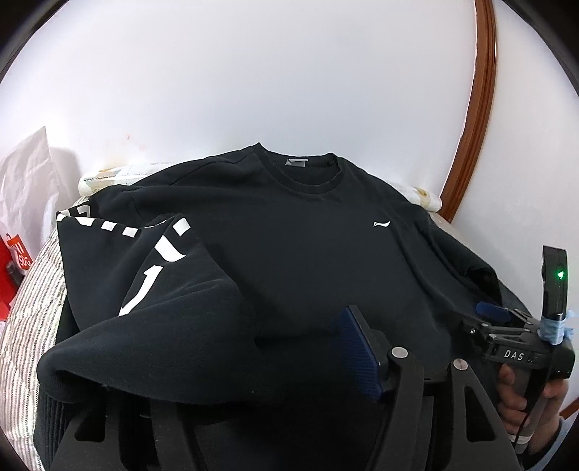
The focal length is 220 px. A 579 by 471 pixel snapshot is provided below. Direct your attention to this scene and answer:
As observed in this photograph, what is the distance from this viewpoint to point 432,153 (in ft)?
1.66

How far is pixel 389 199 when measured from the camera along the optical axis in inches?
17.69

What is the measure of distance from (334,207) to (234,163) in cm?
18.7

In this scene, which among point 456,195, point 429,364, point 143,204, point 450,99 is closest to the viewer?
point 429,364

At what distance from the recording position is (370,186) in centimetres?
44.0

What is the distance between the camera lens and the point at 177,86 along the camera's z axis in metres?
0.28

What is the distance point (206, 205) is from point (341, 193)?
0.825 ft

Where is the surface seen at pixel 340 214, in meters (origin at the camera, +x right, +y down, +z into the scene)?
(0.091, -0.063, 0.371)

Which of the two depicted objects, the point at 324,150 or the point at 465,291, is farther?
the point at 324,150

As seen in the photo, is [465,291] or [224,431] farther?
[465,291]

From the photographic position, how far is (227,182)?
337 mm

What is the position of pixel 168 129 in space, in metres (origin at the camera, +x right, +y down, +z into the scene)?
(-0.215, -0.222, 0.323)

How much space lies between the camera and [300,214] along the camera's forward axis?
1.114 ft

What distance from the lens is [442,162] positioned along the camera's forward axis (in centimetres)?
53.2

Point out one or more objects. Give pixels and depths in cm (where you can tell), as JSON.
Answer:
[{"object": "black sweatshirt", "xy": [308, 246], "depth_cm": 28.1}, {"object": "white paper bag", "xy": [25, 188]}, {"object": "striped cover", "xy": [29, 308]}, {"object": "red bag", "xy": [4, 280]}]

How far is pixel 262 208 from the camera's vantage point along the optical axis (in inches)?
12.92

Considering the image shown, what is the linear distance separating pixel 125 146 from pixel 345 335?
1.513ft

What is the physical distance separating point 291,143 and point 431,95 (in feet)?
1.37
